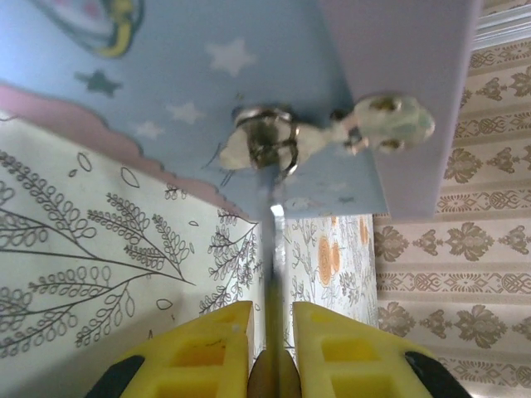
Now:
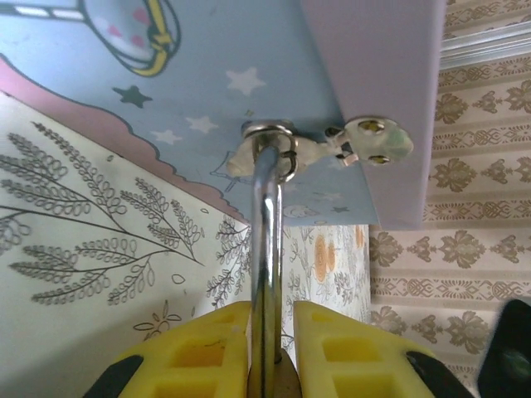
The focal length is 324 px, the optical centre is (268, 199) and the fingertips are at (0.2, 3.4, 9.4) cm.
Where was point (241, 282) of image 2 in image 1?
[239, 297]
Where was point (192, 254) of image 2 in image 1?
[180, 274]
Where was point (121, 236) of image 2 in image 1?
[90, 264]
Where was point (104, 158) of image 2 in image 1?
[66, 173]
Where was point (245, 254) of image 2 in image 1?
[242, 267]
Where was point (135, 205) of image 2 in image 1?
[107, 225]
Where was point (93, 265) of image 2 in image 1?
[54, 303]
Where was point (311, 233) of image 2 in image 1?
[314, 235]
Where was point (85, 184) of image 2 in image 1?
[39, 207]
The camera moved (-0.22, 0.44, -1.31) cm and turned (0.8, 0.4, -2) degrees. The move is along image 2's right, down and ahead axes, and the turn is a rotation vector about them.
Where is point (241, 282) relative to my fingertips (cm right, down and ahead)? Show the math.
Match in image 1: (239, 297)
Lens distortion: small
Corrected for the turn = (239, 297) rotated by (-0.8, -0.4, 2) degrees = (233, 301)
Parallax in y = 301 - 282 = 19 px
Pixels from centre = 301 - 199 = 102 px
Depth = (focal length × move down - pixels from centre × move ahead) / parallax = (324 × 0.44 - 102 × (-1.31)) / 19 = (142.56 - (-133.62)) / 19 = 276.18 / 19 = 14.5 cm
Right of the camera = (x - centre x) × depth / focal length = (241 - 268) × 14.5 / 324 = -1.2 cm
Down from the camera = (y - centre y) × depth / focal length = (282 - 199) × 14.5 / 324 = 3.7 cm
From the fingertips = (right, down, depth) - fingertips = (-1.2, 3.7, 14.5) - (0.2, 3.4, 9.4) = (-1.4, 0.3, 5.1) cm
If I closed now, would that point be between the fingertips? no
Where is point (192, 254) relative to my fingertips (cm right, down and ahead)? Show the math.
Match in image 1: (180, 274)
Lens distortion: small
Corrected for the turn = (180, 274) rotated by (-0.8, -0.4, 2) degrees = (175, 276)
Parallax in y = 276 - 254 = 22 px
Pixels from centre = 276 - 199 = 77 px
Depth = (focal length × move down - pixels from centre × move ahead) / parallax = (324 × 0.44 - 77 × (-1.31)) / 22 = (142.56 - (-100.87)) / 22 = 243.43 / 22 = 11.1 cm
Right of the camera = (x - centre x) × depth / focal length = (192 - 268) × 11.1 / 324 = -2.6 cm
Down from the camera = (y - centre y) × depth / focal length = (254 - 199) × 11.1 / 324 = 1.9 cm
From the fingertips = (right, down, depth) - fingertips = (-2.6, 1.9, 11.1) - (0.2, 3.4, 9.4) = (-2.8, -1.5, 1.7) cm
If I closed now, would that point be between the fingertips? no
